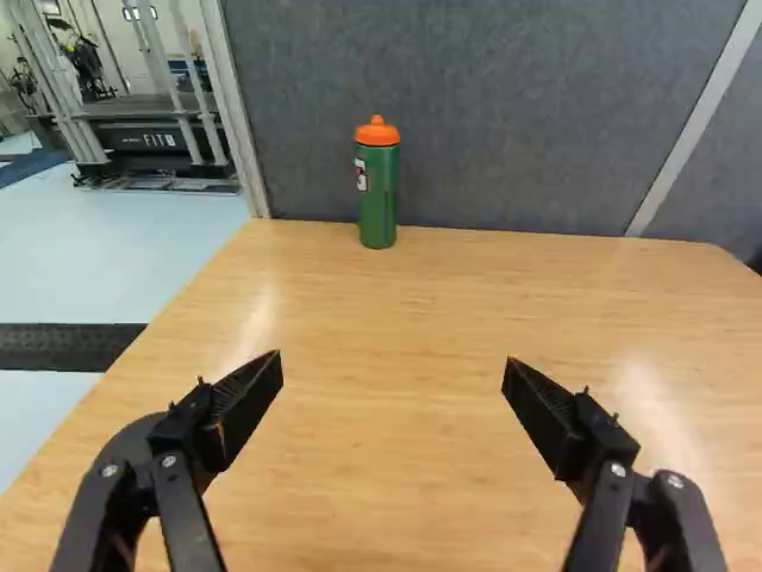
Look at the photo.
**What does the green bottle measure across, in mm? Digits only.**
65

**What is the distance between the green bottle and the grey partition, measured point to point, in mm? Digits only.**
277

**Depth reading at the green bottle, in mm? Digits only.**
494

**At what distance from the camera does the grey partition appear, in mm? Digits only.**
523

